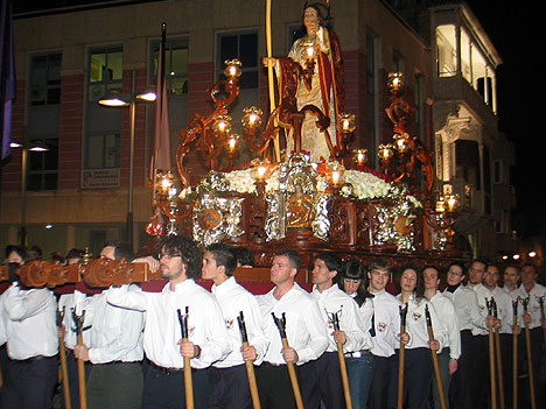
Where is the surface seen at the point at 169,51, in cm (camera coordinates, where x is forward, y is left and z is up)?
(2395, 353, 522)

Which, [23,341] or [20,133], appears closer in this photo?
[23,341]

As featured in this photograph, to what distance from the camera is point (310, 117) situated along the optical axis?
458 inches

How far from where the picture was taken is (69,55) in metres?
24.4

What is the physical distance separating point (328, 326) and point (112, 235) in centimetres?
1772

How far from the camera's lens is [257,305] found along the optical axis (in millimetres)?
5746

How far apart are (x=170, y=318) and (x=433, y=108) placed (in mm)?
23486

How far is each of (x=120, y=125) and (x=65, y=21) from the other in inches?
168

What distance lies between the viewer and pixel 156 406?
17.3 feet

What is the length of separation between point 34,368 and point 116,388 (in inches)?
41.0

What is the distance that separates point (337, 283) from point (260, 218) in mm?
1745

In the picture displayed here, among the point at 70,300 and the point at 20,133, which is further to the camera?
the point at 20,133

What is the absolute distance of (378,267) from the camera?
24.5 ft

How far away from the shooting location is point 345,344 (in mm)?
6719

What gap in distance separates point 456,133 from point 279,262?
23.1m

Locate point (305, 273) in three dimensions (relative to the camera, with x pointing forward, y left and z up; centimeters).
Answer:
(842, -39, -83)

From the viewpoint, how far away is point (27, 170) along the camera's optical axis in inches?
965

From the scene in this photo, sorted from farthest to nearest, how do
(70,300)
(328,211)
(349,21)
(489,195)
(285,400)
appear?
1. (489,195)
2. (349,21)
3. (328,211)
4. (70,300)
5. (285,400)

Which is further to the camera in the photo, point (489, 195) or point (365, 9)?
point (489, 195)

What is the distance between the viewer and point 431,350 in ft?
26.0

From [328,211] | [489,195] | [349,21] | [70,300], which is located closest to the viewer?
[70,300]

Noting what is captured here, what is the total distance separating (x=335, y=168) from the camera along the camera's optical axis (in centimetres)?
903

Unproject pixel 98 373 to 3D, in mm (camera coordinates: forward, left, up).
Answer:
(5651, 1403, -1361)
